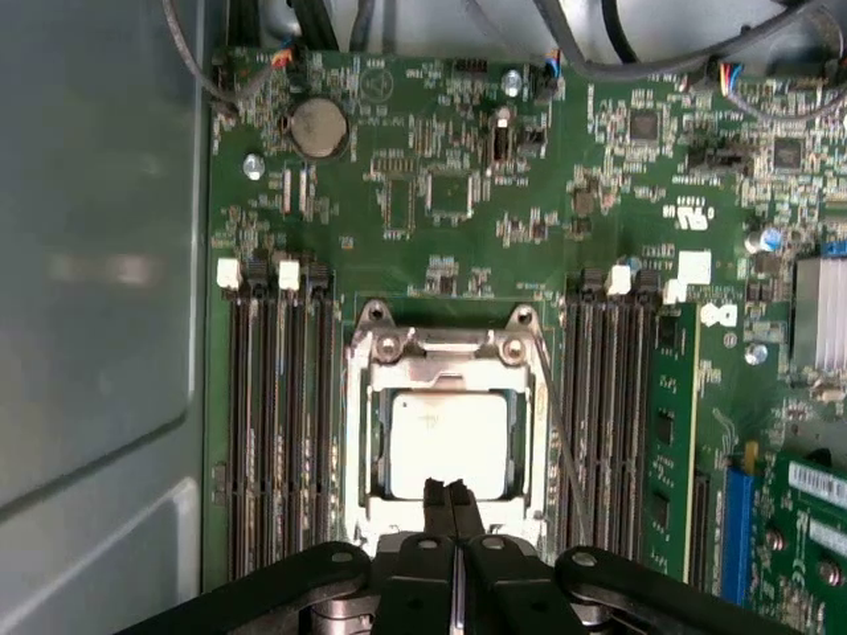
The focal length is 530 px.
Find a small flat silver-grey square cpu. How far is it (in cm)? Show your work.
Location: (442, 443)
Edge pixels: (389, 446), (507, 446)
Apparent size = 507 − 389 = 118 px
True size ≈ 4.4 cm
Depth = focal length × true size ÷ apparent size = 530 × 4.4 ÷ 118 = 19.8 cm
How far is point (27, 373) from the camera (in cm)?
10.3
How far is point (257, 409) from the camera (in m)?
0.194
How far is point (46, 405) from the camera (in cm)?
10.9
